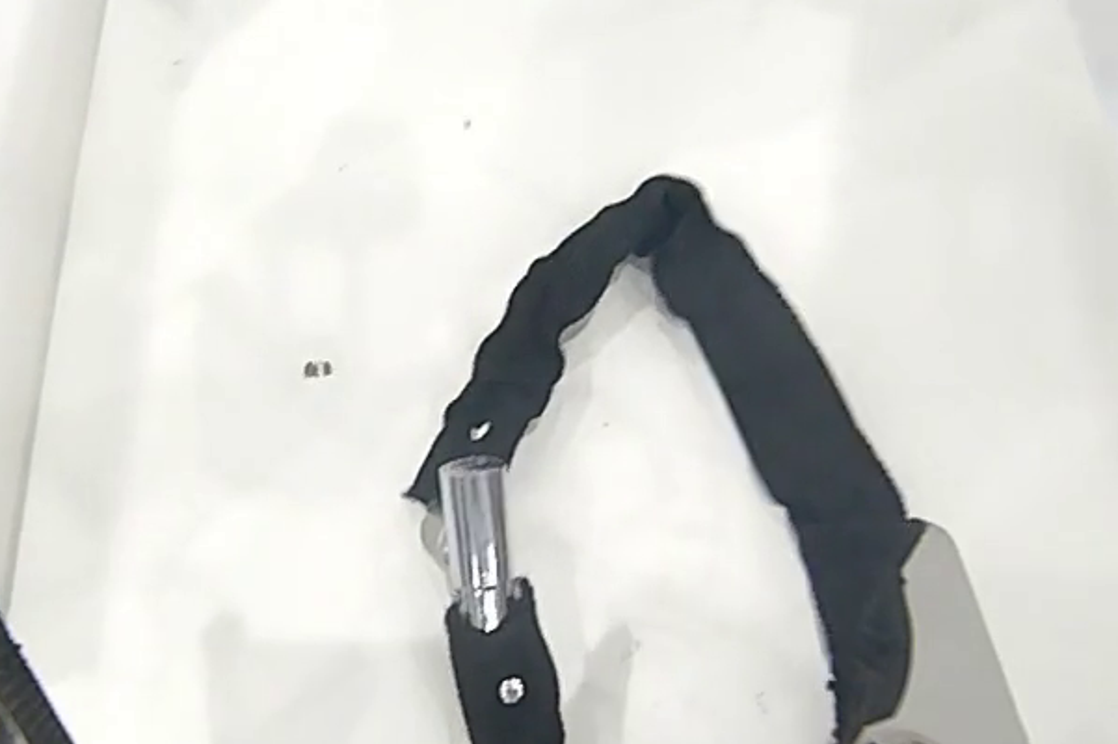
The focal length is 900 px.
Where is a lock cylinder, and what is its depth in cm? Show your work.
Position in the image: (480, 534)
Edges: (469, 456), (481, 631)
Span in the image = √((481 - 469)² + (631 - 456)²) = 175 px
Real span ≈ 5.0 cm
Distance from the camera = focal length · real span / span in the image = 900 · 5.0 / 175 = 25.7 cm
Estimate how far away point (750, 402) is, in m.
0.28
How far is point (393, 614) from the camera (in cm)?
28.0
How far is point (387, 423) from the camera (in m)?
0.29
